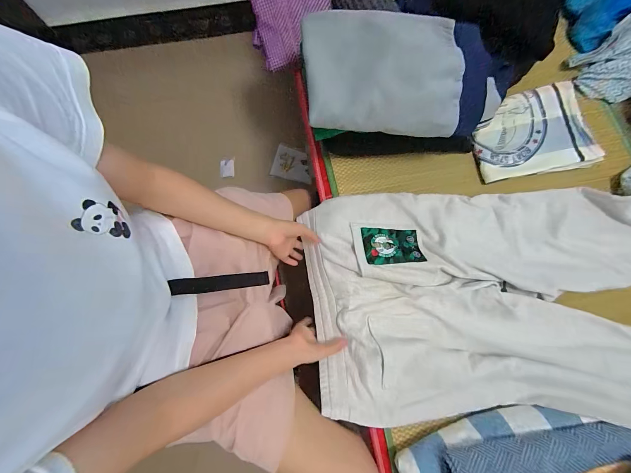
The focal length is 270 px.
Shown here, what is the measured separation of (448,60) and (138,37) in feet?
4.040

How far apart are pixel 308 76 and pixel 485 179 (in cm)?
45.4

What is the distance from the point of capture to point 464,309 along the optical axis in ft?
1.803

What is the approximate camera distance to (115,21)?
1.038 meters

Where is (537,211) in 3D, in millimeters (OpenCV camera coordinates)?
(492, -55, 608)

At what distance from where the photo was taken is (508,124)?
2.125ft

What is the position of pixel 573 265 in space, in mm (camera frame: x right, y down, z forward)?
(538, 61, 573)

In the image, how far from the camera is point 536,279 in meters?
0.562

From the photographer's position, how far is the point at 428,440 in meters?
0.479

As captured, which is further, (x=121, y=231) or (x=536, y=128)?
(x=536, y=128)

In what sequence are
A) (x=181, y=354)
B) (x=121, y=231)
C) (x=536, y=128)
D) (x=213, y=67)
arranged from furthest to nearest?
(x=213, y=67) → (x=536, y=128) → (x=181, y=354) → (x=121, y=231)

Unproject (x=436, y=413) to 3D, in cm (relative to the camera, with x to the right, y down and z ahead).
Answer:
(22.6, 33.1, 51.2)

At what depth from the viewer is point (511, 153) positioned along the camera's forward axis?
2.087 feet

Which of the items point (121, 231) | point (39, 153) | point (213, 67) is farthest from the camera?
point (213, 67)

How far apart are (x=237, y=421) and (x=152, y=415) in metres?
0.147

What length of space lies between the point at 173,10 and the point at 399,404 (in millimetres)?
1441

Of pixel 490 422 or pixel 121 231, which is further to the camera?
pixel 490 422

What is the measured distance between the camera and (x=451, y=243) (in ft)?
1.908

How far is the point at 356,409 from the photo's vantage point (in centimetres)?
49.5

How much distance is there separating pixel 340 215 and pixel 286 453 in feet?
1.413

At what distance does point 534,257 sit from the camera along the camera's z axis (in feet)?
1.903

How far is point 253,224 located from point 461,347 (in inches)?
18.52

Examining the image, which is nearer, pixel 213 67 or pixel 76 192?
pixel 76 192
